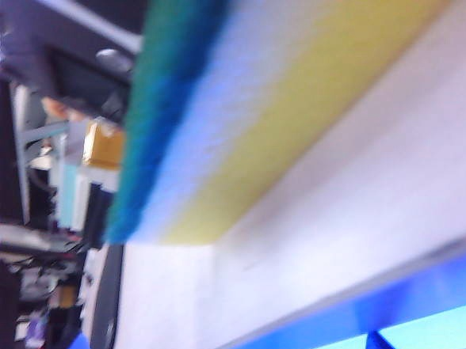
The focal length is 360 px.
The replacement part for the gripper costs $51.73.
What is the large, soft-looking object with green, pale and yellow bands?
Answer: It looks like a sponge.
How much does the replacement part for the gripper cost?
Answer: $51.73
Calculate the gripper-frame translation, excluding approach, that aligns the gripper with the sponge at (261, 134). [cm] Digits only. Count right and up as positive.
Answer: [1, 6]
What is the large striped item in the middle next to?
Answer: A pale, whitish surface
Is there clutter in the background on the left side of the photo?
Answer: Yes, there is a blurry jumble of things on the left.
